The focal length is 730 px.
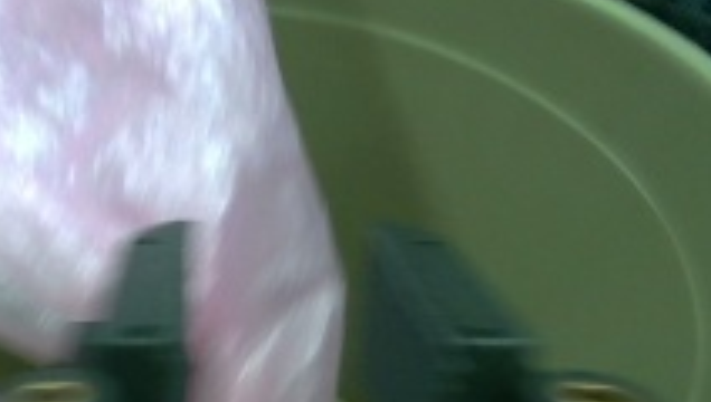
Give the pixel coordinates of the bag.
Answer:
(249,376)

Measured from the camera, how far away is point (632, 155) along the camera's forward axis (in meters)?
0.21

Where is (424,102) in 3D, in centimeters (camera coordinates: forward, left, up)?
(25.1, -2.1, 3.2)

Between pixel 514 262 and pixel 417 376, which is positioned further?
pixel 514 262

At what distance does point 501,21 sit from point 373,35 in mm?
40

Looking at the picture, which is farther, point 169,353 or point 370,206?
point 370,206

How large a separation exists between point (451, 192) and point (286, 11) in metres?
0.08

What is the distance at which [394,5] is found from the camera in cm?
24.5

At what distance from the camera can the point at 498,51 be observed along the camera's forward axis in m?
0.24

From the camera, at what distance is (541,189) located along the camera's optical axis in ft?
0.76

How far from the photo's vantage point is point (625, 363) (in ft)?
0.64

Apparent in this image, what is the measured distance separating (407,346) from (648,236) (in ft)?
0.43

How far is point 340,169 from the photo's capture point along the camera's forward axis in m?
0.27

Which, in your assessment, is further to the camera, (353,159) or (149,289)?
(353,159)

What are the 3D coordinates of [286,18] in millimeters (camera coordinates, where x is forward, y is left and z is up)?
(249, 24, 60)

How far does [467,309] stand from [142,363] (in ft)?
0.12

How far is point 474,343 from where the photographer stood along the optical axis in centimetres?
8.0

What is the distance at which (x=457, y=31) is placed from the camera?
0.24 metres
